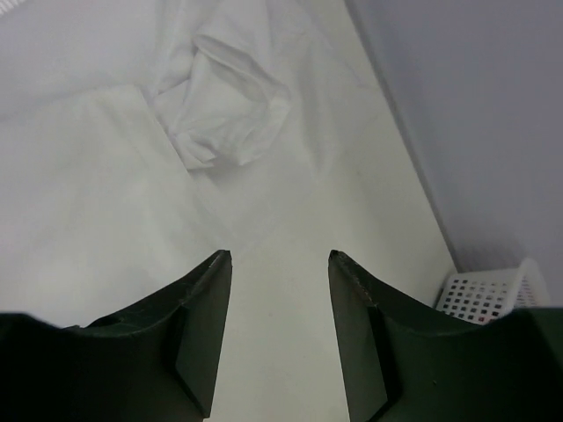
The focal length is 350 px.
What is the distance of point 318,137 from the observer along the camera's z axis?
0.341m

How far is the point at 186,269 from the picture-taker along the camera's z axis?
10.33 inches

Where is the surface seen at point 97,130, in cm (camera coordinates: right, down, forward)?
(-11.5, -5.0, 21.8)

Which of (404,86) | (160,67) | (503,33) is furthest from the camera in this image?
(404,86)

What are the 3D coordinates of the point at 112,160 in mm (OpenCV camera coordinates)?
(-109, -32, 225)

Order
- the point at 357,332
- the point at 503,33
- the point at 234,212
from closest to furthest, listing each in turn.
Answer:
1. the point at 357,332
2. the point at 234,212
3. the point at 503,33

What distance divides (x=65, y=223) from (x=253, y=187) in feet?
0.465

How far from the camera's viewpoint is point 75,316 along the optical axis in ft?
0.714

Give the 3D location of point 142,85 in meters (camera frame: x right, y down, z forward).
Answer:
(-0.092, -0.085, 0.235)

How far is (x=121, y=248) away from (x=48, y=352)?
0.208 meters

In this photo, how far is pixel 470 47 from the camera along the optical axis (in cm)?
34.2

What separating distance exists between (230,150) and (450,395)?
0.806 feet

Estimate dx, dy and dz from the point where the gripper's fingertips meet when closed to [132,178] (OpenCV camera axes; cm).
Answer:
(-9.9, -4.2, 8.5)

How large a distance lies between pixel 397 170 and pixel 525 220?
0.181 m

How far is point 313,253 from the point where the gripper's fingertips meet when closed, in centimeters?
20.1

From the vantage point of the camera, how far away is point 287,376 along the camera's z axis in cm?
33.4

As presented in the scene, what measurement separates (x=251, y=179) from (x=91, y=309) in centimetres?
15.1

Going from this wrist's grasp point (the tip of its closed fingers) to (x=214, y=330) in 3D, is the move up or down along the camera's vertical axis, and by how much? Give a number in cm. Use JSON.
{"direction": "down", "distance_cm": 1.9}

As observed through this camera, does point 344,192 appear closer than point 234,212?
No

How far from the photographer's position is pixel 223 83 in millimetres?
272

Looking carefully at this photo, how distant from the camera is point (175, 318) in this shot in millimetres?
77

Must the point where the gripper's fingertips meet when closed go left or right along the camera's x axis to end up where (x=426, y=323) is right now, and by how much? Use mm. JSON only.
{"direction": "right", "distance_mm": 30}

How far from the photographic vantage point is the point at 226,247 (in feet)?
0.929

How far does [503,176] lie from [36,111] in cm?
46.7

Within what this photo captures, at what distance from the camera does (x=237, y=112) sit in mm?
280

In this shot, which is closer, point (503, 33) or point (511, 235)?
point (503, 33)

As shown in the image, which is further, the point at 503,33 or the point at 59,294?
the point at 503,33
